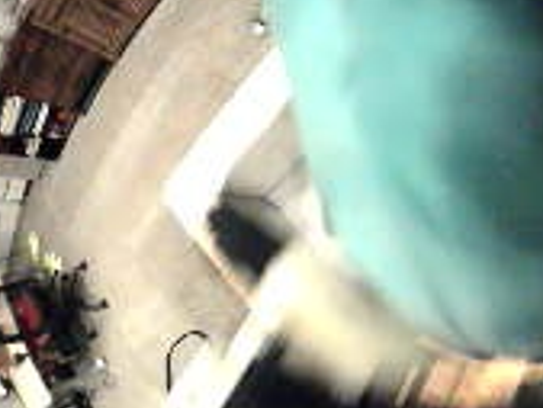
<question>What is the distance between the camera and the surface at 110,403?</question>
<answer>5 feet.</answer>
<question>So is the surface at 133,207 further from the camera than 3 feet, would you say?</question>
<answer>Yes.</answer>
<question>does the surface at 4,162 sit further than 2 feet away from the lens</question>
<answer>Yes.</answer>
<question>Which of the surface at 81,72 and the surface at 274,69 is at the greater distance from the camera?</question>
<answer>The surface at 81,72.</answer>
<question>Say the depth of the surface at 94,236.</question>
<answer>5 feet.</answer>
